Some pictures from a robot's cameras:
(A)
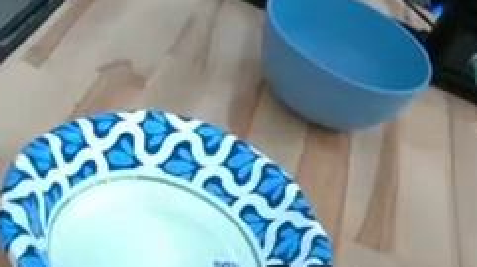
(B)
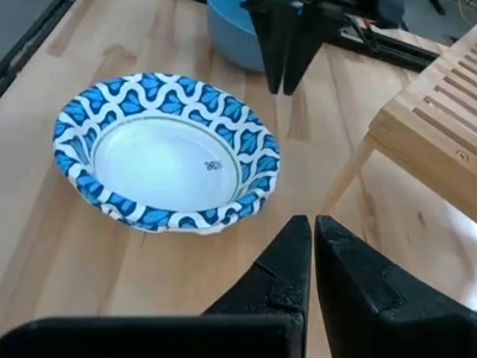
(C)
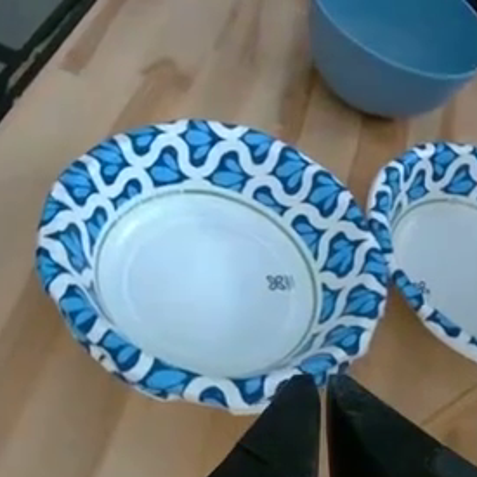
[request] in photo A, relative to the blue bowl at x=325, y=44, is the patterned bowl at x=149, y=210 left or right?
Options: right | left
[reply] left
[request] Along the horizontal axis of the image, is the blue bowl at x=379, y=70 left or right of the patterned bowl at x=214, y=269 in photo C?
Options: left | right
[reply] right
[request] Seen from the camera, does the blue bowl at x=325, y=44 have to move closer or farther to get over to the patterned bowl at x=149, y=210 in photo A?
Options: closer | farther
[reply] closer
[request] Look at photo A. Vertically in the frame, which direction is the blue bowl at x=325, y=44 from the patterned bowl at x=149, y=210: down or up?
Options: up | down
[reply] up
